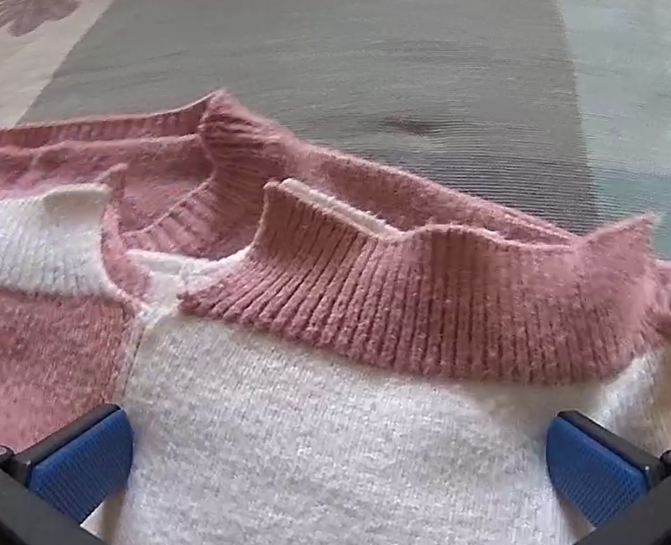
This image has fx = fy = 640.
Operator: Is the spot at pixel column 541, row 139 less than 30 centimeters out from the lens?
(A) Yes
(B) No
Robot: (A) Yes
